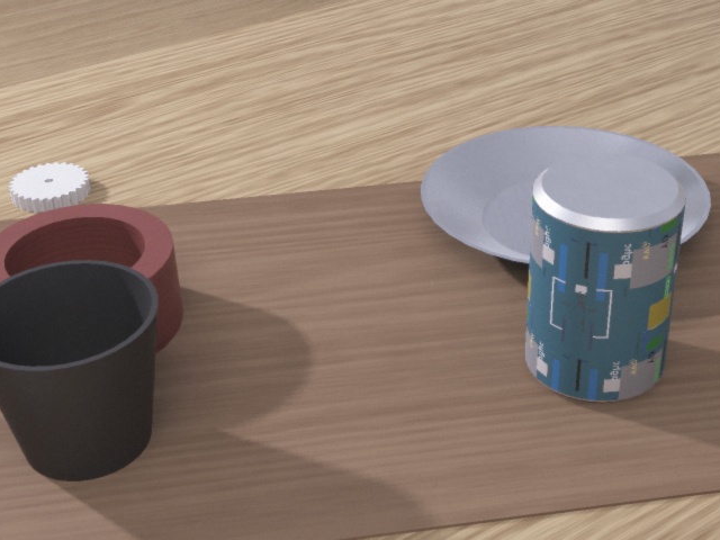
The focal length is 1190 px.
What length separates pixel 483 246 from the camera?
700 mm

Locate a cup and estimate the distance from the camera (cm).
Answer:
(77, 398), 53.7 cm

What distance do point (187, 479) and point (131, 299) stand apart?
93 millimetres

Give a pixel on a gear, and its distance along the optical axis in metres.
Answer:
(50, 187), 0.806 metres

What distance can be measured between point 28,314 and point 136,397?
77mm

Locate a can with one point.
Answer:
(602, 276)

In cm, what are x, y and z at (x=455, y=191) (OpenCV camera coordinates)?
(6.2, -5.1, 77.0)

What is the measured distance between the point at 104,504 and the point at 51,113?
45.0 centimetres

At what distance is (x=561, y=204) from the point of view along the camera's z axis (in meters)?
0.561

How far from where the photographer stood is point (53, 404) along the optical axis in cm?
53.7

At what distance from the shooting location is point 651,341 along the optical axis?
1.933 ft

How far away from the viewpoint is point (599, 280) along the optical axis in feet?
1.845

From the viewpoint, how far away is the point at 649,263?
0.560 meters

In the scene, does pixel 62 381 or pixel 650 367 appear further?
pixel 650 367

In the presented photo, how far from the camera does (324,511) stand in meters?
0.551

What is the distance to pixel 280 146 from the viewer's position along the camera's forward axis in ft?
2.843

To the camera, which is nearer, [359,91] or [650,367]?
[650,367]

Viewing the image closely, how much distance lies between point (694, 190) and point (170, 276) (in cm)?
33.1

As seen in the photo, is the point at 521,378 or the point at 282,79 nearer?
the point at 521,378

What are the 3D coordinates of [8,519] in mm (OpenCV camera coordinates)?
(-163, 115, 556)
